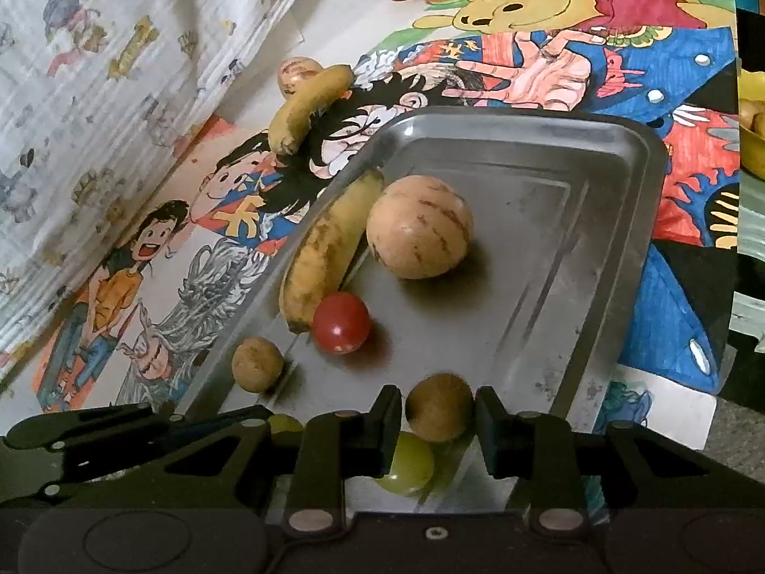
Operator: Suppose a camera move to centre the round brown fruit located at [256, 358] is too small. Which side of centre will the round brown fruit located at [256, 358] still be on, right or left?
Robot: left
Operator: To set a cup down as far from the round brown fruit located at [256, 358] as possible, which side of the image should it go on, left or right?
Robot: right
